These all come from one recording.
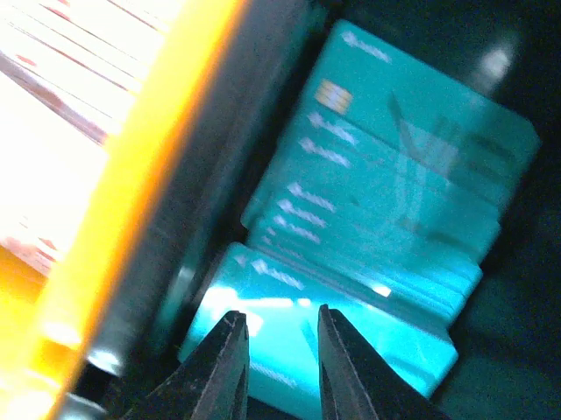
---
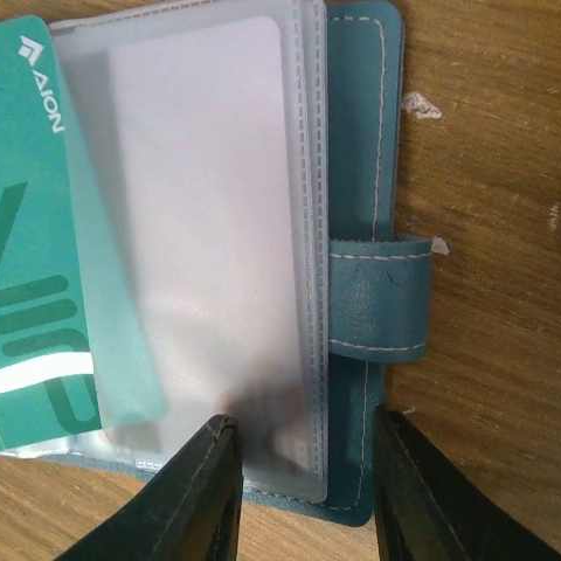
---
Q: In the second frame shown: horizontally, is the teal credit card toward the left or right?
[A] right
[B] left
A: [B]
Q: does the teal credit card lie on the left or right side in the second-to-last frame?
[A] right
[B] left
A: [A]
